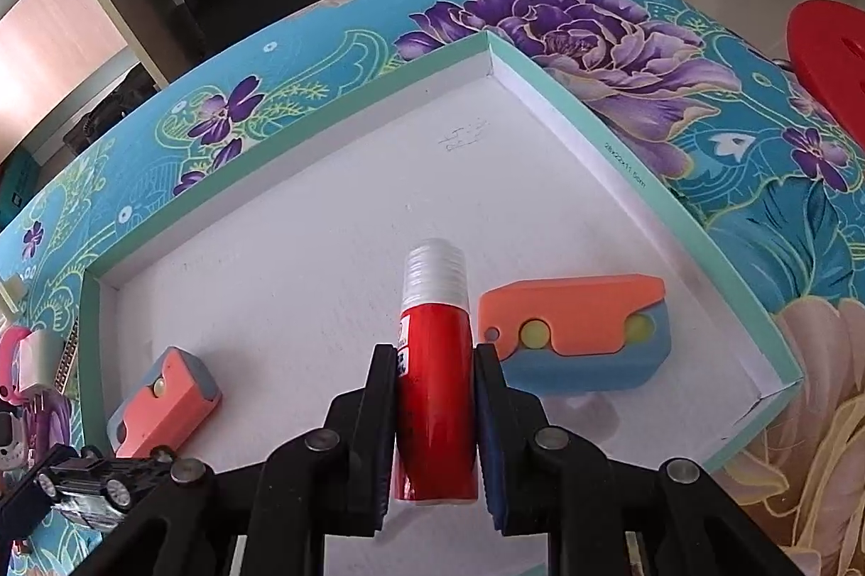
<question>Jaw opening for the red bottle at pixel (437, 413) in centimeters?</question>
<answer>1.8 cm</answer>
<question>What's the camera depth reading for the floral cloth at pixel (609, 41)?
1) 24.0 cm 2) 39.0 cm</question>
<answer>1)</answer>
<question>What is the depth value of the tray at pixel (644, 177)?
1) 32.6 cm 2) 16.1 cm 3) 66.1 cm</question>
<answer>2)</answer>
